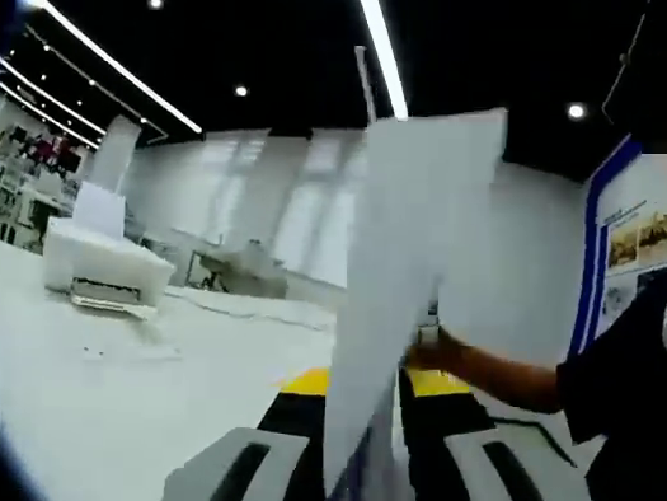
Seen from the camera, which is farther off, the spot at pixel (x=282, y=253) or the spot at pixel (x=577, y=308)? the spot at pixel (x=282, y=253)
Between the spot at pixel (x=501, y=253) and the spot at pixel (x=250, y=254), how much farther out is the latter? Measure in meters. 0.45 m
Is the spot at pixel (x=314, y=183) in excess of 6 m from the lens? no
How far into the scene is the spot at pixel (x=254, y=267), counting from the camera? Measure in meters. 2.49 m
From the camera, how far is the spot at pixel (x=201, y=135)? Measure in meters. 4.08 m
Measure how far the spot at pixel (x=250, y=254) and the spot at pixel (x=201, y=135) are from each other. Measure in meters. 3.05 m
